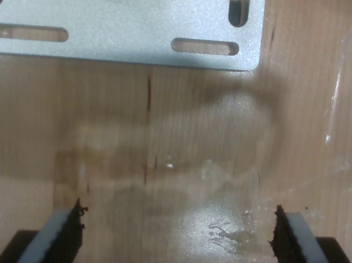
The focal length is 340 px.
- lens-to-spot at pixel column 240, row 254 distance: 18.5 cm
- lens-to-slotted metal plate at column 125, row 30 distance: 15.9 cm
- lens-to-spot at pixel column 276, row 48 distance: 17.0 cm
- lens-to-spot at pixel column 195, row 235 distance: 18.2 cm
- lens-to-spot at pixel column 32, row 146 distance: 16.8 cm
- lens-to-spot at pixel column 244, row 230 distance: 18.4 cm
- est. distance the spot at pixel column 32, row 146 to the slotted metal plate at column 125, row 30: 7.2 cm
